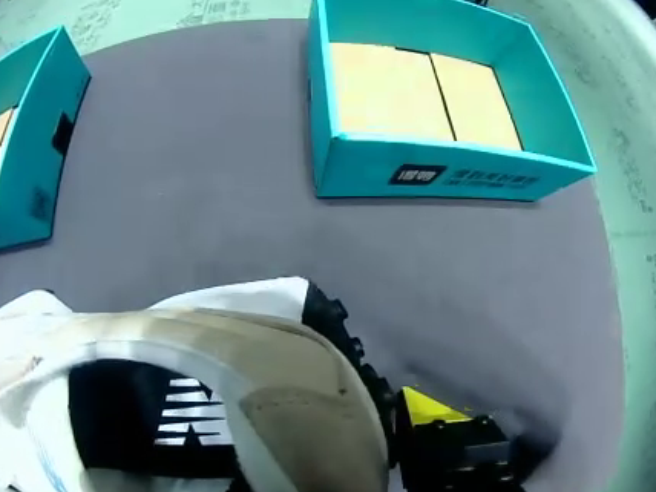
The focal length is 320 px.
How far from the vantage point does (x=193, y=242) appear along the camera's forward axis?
0.374m

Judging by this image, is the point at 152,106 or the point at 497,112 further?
the point at 497,112

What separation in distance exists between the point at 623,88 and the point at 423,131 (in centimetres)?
360.4

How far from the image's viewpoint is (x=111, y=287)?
13.58 inches

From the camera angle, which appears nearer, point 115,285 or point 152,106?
point 115,285

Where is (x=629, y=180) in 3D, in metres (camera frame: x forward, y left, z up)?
(1.649, -2.255, 0.584)

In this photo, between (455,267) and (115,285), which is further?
(455,267)

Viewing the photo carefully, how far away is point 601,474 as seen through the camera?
0.352 metres

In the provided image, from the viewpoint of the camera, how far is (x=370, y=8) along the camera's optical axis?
1.299 feet

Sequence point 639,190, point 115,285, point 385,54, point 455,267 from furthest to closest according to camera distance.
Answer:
point 639,190 > point 385,54 > point 455,267 > point 115,285

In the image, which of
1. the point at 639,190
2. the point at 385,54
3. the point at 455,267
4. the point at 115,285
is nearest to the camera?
the point at 115,285

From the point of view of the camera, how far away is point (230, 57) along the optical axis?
0.448 meters

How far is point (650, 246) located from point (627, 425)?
1.364m

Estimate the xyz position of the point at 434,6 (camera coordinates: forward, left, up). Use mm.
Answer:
(386, -147, 379)

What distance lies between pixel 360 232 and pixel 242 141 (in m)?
0.200

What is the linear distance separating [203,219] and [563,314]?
55.6 centimetres

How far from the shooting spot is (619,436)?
0.380 meters

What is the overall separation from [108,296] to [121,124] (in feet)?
0.827

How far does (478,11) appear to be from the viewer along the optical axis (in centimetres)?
38.2

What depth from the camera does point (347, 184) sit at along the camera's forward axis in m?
0.373

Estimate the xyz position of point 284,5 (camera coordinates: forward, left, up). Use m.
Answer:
(1.504, 0.308, 1.401)

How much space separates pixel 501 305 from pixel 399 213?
19.8 cm

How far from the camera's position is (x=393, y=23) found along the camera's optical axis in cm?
42.7
